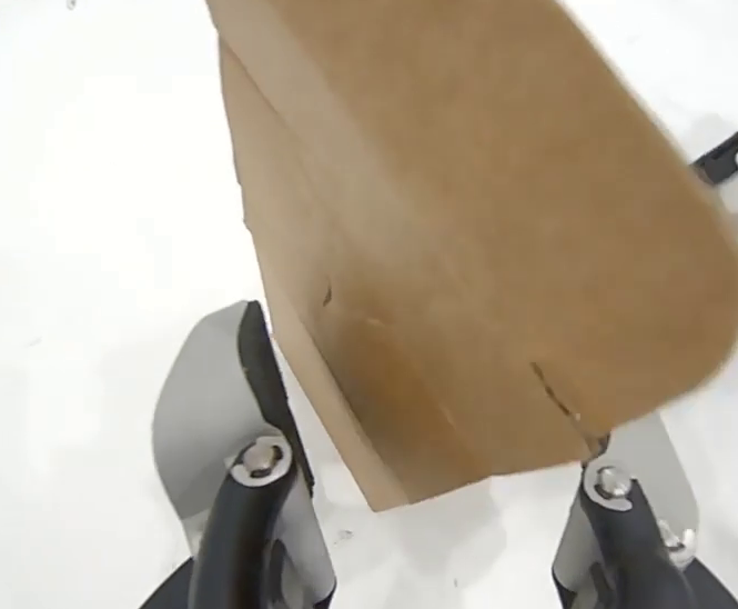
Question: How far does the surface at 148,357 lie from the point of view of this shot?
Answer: 0.202 meters.

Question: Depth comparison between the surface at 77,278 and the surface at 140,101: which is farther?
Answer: The surface at 140,101.

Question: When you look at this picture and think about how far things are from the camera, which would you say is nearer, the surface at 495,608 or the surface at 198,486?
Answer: The surface at 198,486.

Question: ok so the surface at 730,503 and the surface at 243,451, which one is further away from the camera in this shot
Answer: The surface at 730,503.

